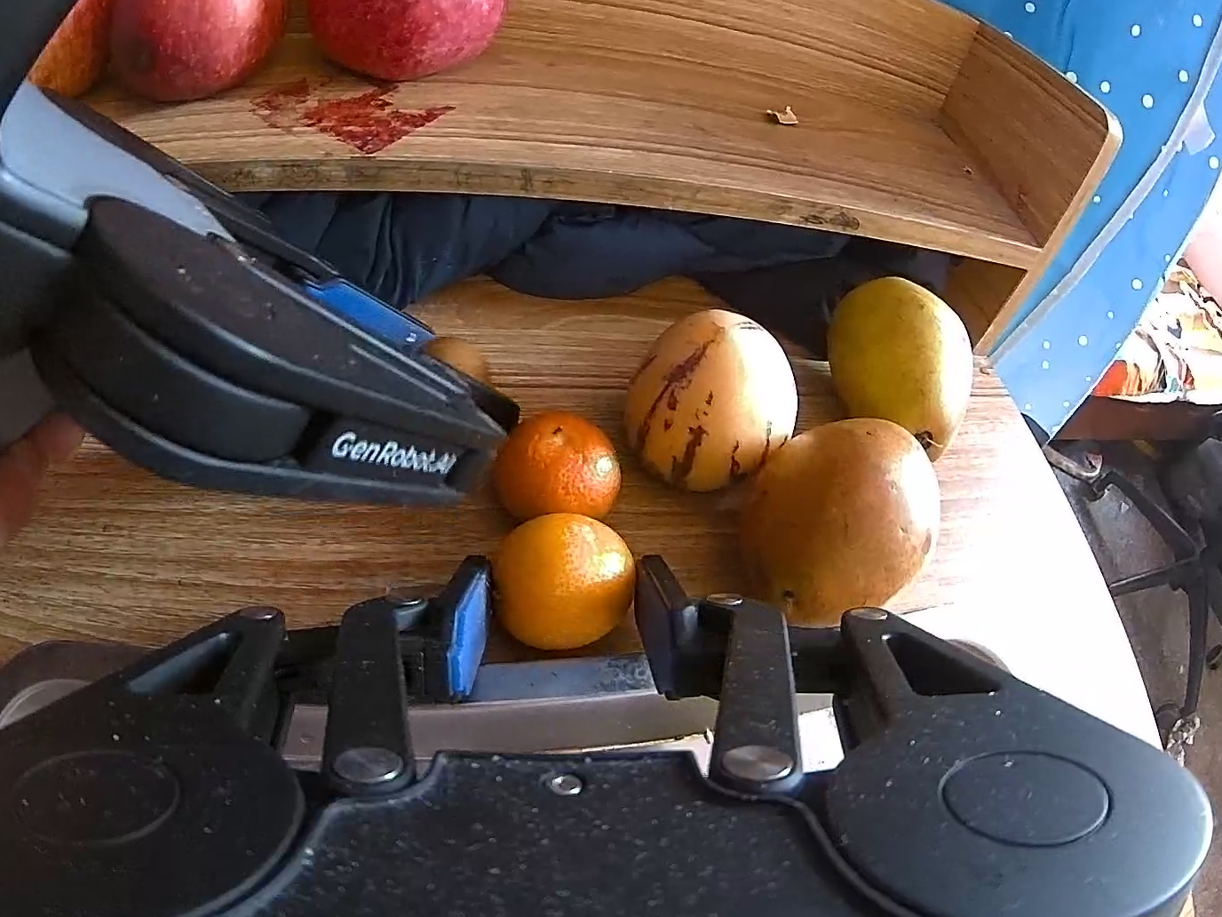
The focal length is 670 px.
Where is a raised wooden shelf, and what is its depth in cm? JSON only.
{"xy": [690, 94], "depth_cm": 23.8}
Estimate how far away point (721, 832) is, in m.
0.048
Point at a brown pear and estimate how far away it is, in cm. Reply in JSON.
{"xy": [841, 512], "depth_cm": 15.5}
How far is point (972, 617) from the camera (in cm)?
17.2
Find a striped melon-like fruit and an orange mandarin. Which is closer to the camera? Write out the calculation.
Striped melon-like fruit: at (712, 401), depth ≈ 17.4 cm
Orange mandarin: at (563, 580), depth ≈ 14.5 cm
Compare the depths: 14.5 < 17.4
Answer: orange mandarin
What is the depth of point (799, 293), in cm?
25.2
